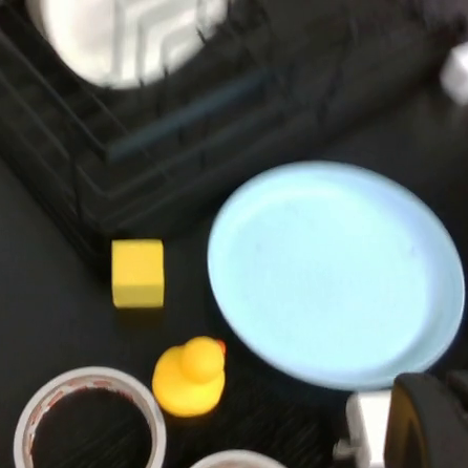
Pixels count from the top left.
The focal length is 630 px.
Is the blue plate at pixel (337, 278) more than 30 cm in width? No.
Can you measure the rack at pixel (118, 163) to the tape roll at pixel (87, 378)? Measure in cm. 19.3 cm.
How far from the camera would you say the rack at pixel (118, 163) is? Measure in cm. 53.3 cm.
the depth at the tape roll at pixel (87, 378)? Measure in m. 0.428 m.
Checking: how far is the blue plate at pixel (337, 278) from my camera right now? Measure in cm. 49.1 cm.
